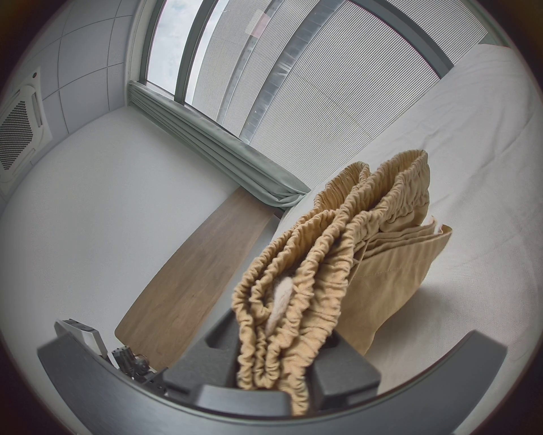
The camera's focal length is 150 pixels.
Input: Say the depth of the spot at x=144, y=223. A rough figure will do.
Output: Roughly 32 in
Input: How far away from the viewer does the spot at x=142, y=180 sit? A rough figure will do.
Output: Roughly 37 in
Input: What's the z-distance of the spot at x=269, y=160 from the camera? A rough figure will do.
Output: Roughly 44 in
